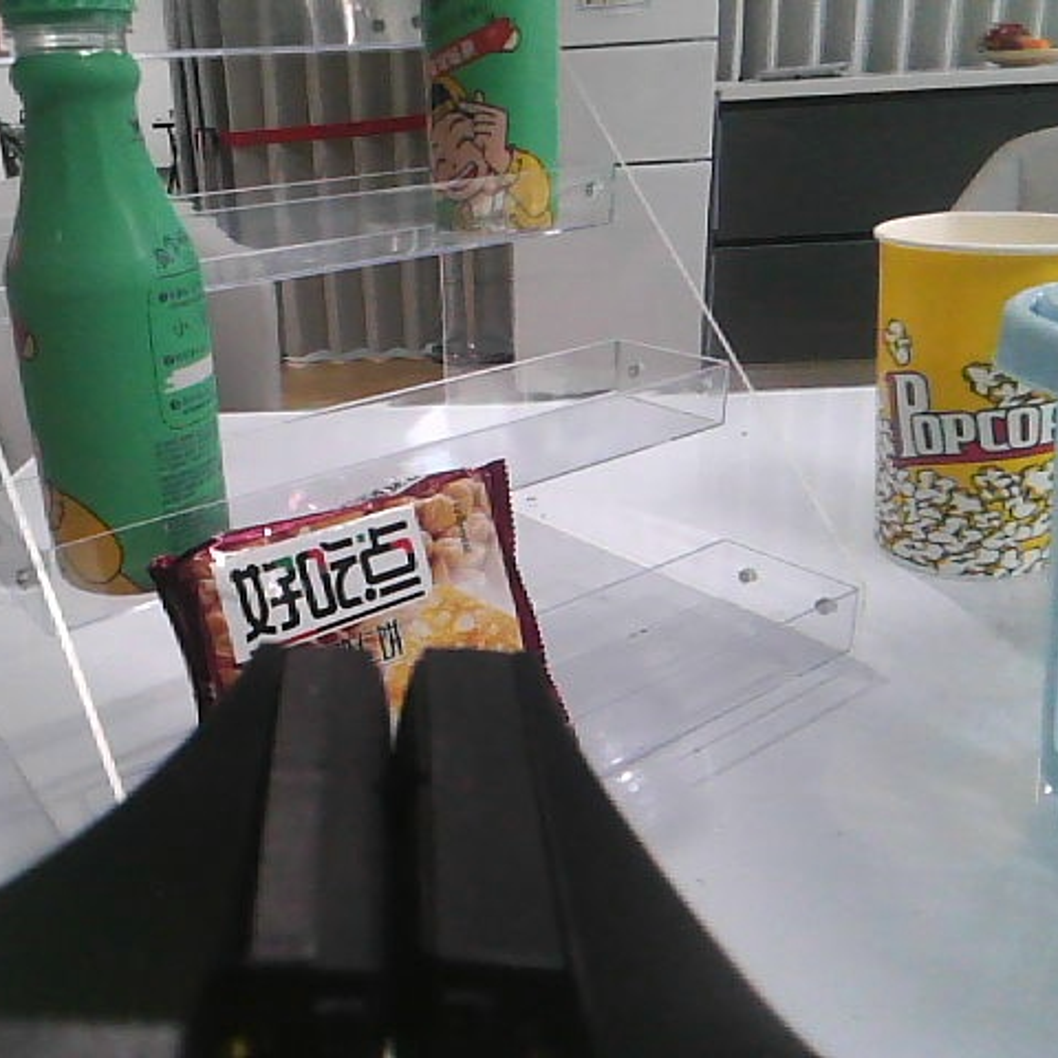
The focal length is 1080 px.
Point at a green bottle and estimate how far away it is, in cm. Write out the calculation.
Pixel: (113, 331)
Endpoints: (9, 304), (203, 276)
Span in the image = √((203 - 9)² + (304 - 276)²) = 196 px
Actual span ≈ 6.5 cm
Distance from the camera = focal length · actual span / span in the image = 1080 · 6.5 / 196 = 35.8 cm
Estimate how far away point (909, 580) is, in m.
0.586
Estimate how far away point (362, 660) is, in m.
0.109
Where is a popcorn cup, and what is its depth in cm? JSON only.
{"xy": [981, 386], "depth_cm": 53.8}
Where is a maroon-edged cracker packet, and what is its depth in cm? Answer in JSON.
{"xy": [355, 578], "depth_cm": 37.7}
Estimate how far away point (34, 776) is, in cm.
46.4
